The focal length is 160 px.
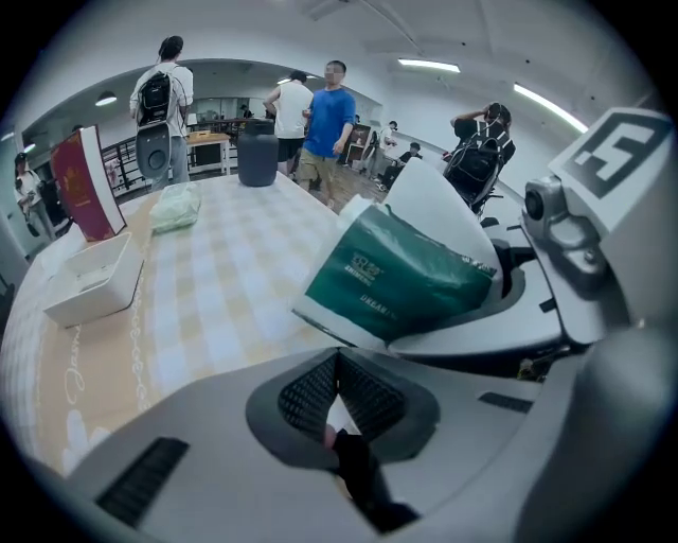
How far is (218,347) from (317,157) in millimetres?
1757

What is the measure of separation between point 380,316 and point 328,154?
5.718 ft

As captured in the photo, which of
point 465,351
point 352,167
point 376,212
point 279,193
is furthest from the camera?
point 352,167

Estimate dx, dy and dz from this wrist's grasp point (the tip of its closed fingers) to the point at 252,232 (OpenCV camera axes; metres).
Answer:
(-0.190, -0.133, 0.200)

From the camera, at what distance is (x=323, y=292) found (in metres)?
0.107

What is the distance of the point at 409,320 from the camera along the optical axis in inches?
4.04

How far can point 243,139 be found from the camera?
1.184 ft

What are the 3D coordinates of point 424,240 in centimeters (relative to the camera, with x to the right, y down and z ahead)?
(5.9, -2.1, 10.2)

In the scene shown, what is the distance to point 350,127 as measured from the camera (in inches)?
44.08

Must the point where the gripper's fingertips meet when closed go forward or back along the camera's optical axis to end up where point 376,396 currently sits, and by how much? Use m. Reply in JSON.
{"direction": "back", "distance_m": 0.058}

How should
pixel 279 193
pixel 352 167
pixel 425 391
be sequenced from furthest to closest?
pixel 352 167 → pixel 279 193 → pixel 425 391

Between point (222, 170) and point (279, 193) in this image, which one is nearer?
point (279, 193)

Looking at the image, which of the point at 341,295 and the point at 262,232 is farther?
the point at 262,232

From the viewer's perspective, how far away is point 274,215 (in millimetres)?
373

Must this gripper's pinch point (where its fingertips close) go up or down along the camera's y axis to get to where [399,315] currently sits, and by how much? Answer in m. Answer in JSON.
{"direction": "up", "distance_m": 0.023}

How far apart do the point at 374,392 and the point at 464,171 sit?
122.3 cm

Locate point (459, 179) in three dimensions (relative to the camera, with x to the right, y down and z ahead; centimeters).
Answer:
(76.8, -58.0, 79.7)

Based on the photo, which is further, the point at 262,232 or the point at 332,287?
the point at 262,232

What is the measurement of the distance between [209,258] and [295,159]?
2315 millimetres

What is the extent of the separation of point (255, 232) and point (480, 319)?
370mm

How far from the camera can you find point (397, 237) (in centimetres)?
9.8

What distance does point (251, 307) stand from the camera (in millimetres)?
205

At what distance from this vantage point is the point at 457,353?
0.071 metres

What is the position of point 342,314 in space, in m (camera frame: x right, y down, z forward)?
(0.003, 0.031, 0.110)

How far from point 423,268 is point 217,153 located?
4033 millimetres

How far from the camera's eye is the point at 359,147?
167.44 inches

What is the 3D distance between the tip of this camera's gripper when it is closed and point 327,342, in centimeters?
10.2
